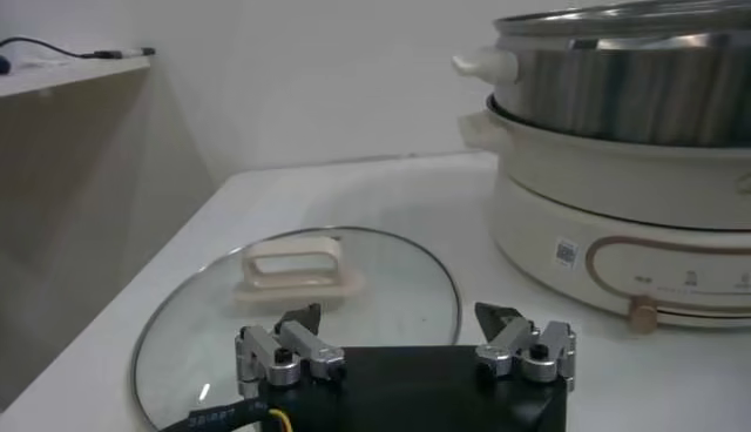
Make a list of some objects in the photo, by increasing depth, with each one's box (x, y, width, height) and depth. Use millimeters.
- stainless steel steamer pot: [453, 0, 298, 147], 221 mm
- white electric cooker: [460, 104, 291, 228], 265 mm
- glass pot lid: [130, 227, 331, 201], 372 mm
- white shelf: [0, 56, 150, 41], 421 mm

